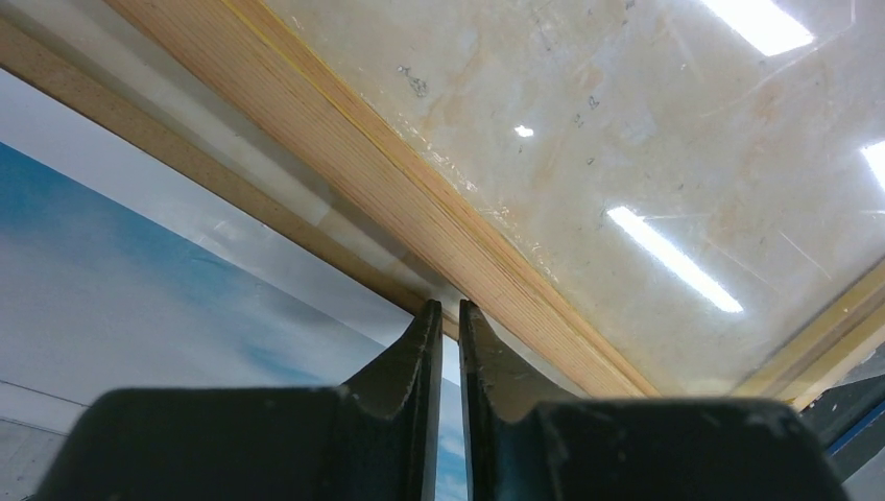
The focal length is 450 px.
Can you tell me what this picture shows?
A black two-fingered gripper is held over long wooden strips, between a glossy marbled surface and a panel with cloudy blue and white patches.
In order to align with the spot at 135,132, should the arm translate left or right?
Left.
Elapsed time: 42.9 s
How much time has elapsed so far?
The elapsed time is 42.9 seconds.
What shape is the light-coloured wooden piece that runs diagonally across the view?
Long, straight and narrow
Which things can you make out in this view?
There are two black gripper fingers, long wooden strips, a shiny marbled beige surface and a blue and white panel.
